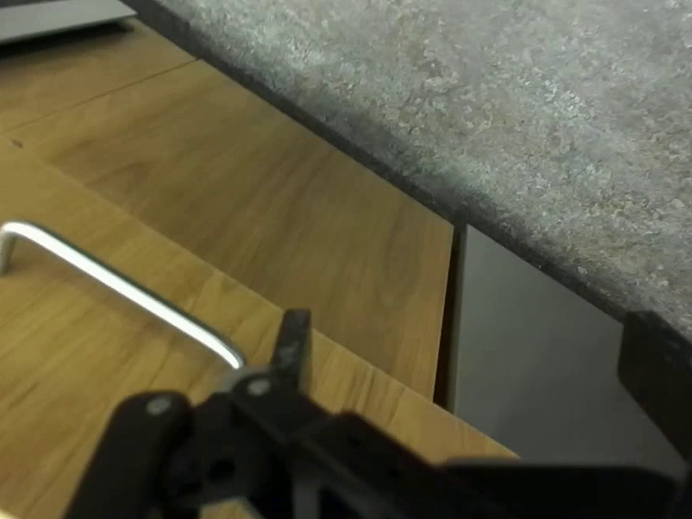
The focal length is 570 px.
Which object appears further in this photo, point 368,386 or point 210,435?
point 368,386

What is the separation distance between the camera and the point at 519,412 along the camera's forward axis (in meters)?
0.59

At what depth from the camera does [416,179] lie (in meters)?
0.91

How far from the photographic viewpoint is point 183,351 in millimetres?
241

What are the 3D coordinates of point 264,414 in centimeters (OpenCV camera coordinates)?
(-1.5, 2.9, 10.7)

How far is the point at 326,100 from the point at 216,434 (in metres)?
0.83

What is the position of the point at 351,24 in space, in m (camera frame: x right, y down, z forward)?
(0.008, -0.339, 0.829)

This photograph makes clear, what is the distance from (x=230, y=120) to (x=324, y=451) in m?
0.72

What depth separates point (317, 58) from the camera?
2.835 feet

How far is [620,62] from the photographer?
2.514 ft

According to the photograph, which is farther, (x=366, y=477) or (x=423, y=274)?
(x=423, y=274)

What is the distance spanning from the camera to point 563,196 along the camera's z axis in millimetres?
863

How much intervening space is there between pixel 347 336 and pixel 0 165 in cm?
35.6

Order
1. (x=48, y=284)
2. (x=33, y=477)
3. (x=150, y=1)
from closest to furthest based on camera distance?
(x=33, y=477) < (x=48, y=284) < (x=150, y=1)

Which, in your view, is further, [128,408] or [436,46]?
[436,46]

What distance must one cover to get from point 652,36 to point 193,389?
76.9cm

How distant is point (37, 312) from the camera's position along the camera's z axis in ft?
0.72

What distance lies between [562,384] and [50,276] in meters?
0.58

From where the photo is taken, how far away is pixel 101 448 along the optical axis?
98 mm

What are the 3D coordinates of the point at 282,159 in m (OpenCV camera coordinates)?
(-0.082, -0.129, 0.739)

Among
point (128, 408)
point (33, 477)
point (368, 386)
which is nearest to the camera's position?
point (128, 408)

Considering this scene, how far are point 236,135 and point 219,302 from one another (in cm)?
50.6

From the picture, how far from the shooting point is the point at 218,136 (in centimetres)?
71.2
